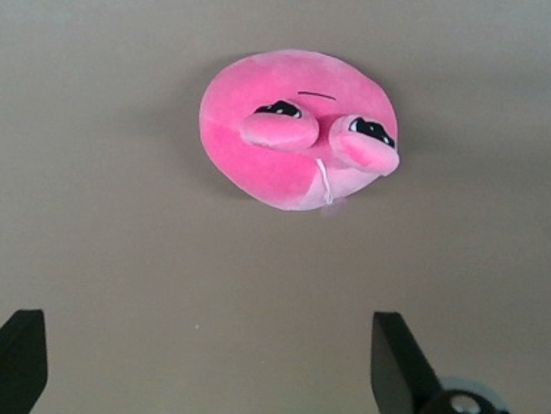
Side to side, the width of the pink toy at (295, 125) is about 19.2 centimeters.
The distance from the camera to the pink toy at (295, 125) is 42.9 centimeters.
